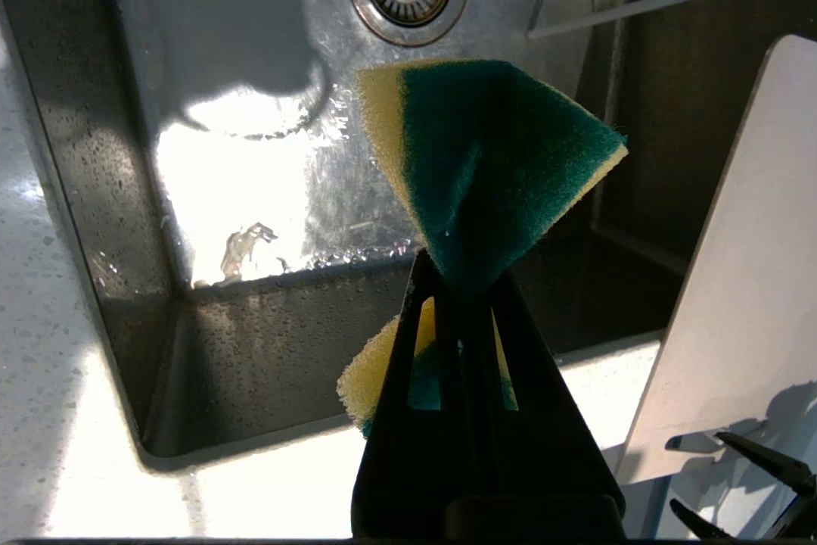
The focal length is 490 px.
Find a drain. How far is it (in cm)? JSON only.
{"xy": [411, 23], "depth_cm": 44.7}
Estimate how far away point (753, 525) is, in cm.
60.9
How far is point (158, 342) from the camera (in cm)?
35.5
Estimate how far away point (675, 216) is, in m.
0.500
